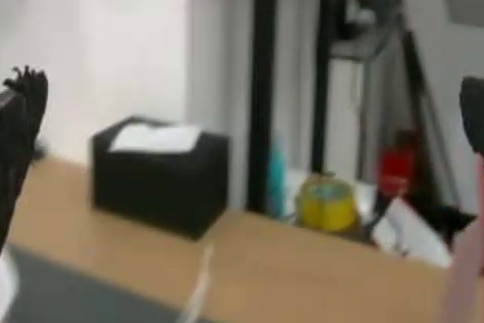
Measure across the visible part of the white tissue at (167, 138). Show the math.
True span ≈ 13.4 cm
Edges: (116, 137), (197, 139)
Span in the image = sqrt((197 - 116)^2 + (139 - 137)^2) = 81 px
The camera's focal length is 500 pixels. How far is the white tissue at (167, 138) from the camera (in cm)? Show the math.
Distance from the camera = focal length * true span / span in the image = 500 * 13.4 / 81 = 82.7 cm
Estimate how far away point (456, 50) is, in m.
2.791
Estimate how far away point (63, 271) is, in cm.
68.4
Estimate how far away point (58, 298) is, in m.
0.630
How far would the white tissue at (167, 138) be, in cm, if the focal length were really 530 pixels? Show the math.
Distance from the camera = focal length * true span / span in the image = 530 * 13.4 / 81 = 87.7 cm
